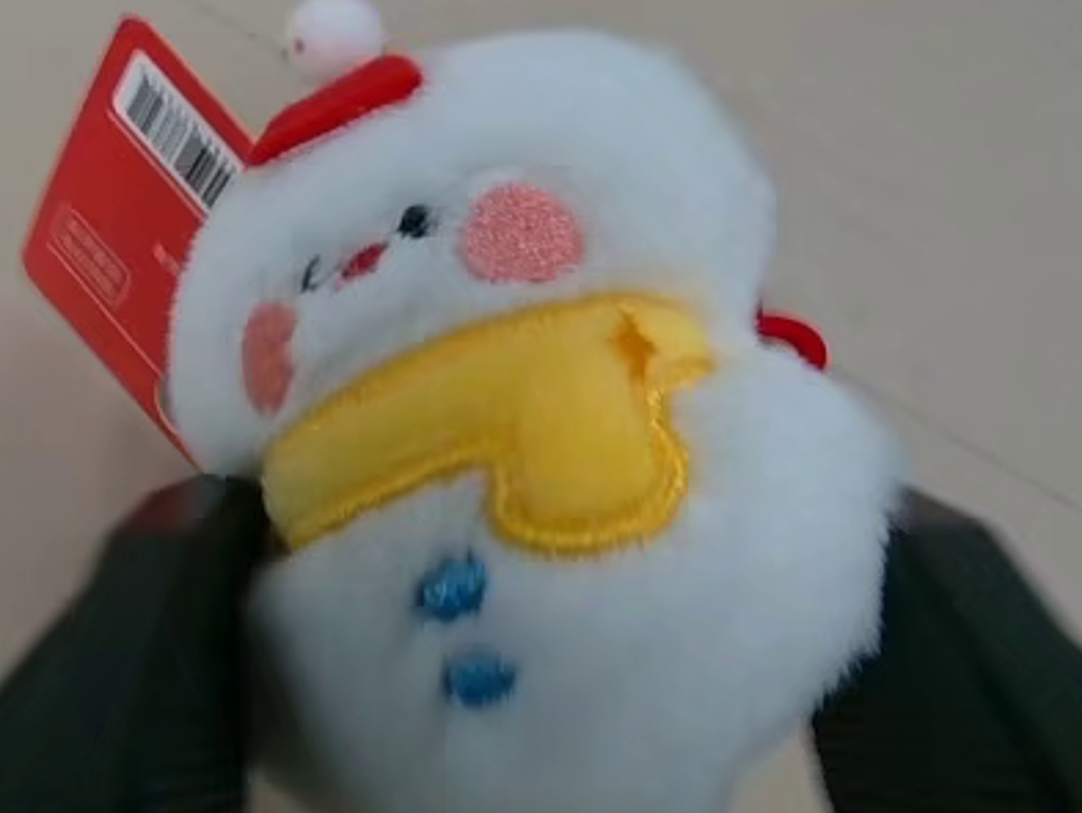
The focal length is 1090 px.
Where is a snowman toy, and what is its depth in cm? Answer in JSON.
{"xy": [579, 516], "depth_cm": 7.2}
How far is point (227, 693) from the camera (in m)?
0.081
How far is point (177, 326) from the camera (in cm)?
9.9
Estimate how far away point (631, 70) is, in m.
0.093
